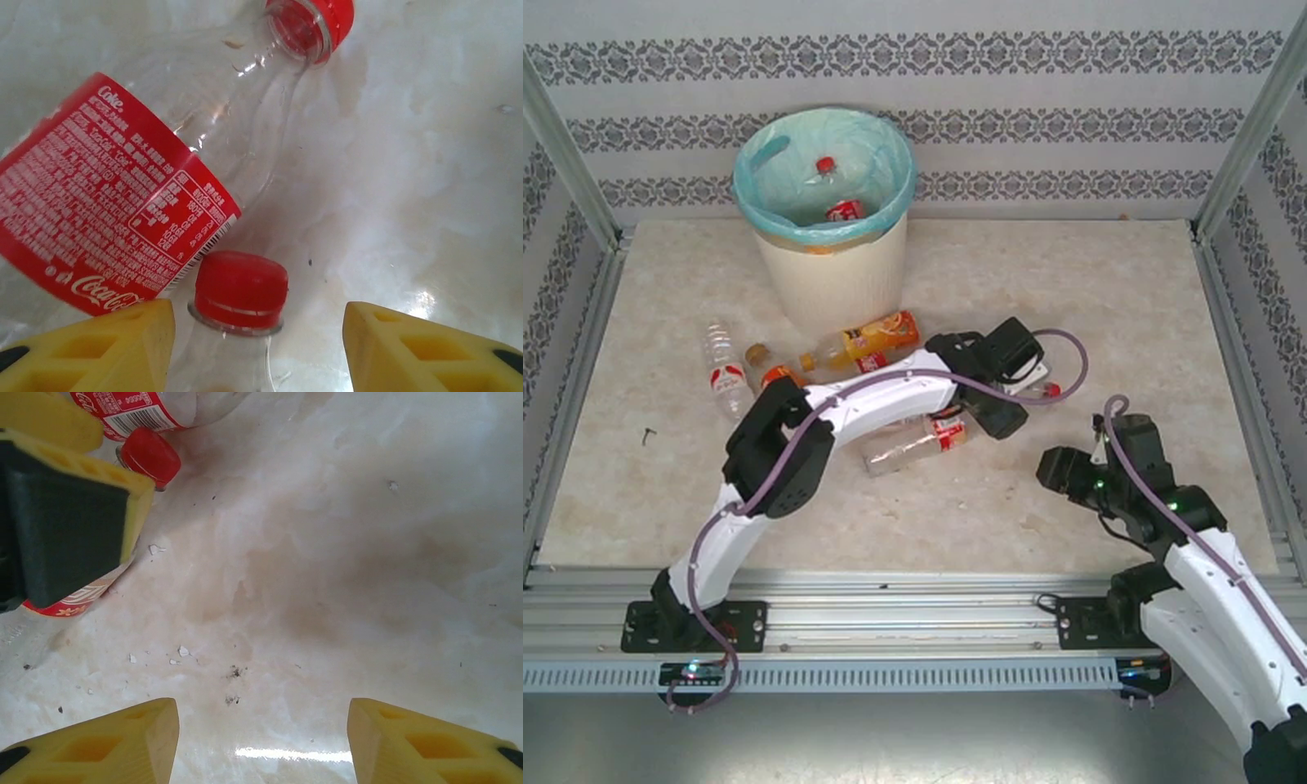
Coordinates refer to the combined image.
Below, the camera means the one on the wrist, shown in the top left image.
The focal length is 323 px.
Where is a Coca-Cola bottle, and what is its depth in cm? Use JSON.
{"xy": [106, 212], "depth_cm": 7.3}
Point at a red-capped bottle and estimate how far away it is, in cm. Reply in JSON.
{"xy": [241, 290], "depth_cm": 9.4}
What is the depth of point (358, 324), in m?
0.082
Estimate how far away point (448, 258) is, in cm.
13.3
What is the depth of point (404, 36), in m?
0.133
